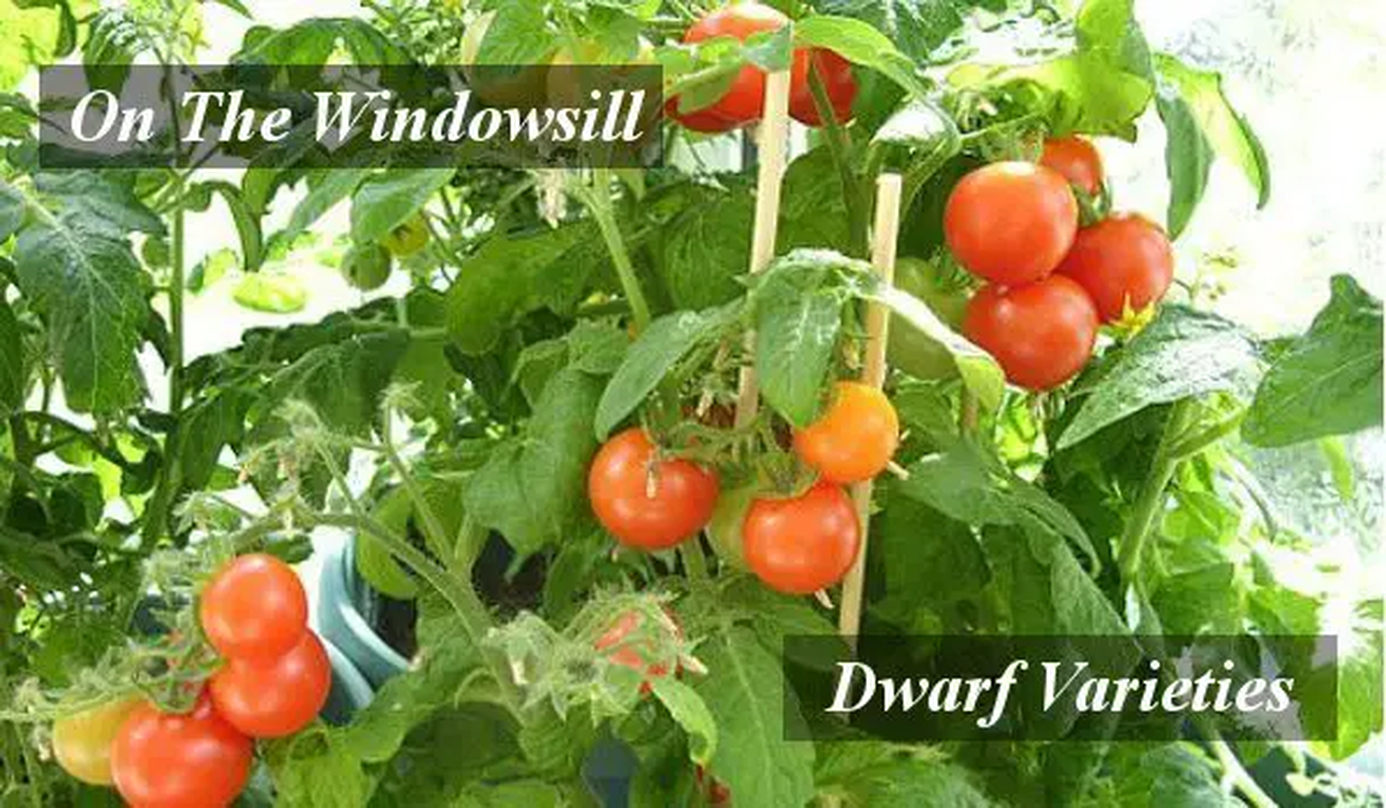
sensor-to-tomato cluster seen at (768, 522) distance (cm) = 59.9
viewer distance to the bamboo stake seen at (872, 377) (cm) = 61.9
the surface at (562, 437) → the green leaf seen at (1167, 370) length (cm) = 14.1
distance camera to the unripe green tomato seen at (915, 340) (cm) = 63.7
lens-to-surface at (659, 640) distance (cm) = 58.0
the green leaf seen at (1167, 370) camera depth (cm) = 60.6
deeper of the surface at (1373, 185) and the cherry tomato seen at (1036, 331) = surface at (1373, 185)
